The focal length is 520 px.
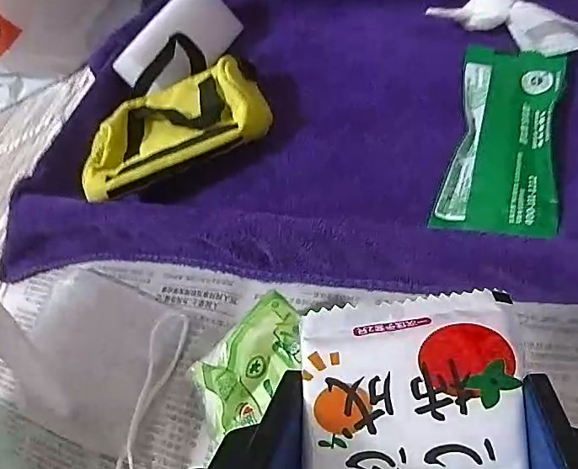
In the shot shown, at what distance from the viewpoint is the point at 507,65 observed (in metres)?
0.246

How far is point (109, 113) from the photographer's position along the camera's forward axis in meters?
0.342

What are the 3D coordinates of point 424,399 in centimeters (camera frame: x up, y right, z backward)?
(-3.5, 2.8, -10.4)

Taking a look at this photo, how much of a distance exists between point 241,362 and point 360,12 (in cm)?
24.4

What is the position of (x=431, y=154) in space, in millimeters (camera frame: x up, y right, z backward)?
(39, 67, -240)

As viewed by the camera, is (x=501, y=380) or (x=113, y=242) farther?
(x=113, y=242)

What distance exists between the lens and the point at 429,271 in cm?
19.0

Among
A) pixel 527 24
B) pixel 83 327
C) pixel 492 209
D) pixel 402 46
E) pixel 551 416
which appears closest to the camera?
pixel 551 416

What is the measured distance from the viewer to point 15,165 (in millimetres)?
409

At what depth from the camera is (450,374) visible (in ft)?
0.347

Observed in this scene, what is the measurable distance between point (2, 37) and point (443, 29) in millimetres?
367

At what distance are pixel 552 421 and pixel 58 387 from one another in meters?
0.249

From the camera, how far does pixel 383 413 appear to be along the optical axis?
10.4cm

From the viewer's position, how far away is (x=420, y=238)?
18.2 centimetres

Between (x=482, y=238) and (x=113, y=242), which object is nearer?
(x=482, y=238)

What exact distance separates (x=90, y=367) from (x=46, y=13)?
312 millimetres

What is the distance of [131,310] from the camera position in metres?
0.261
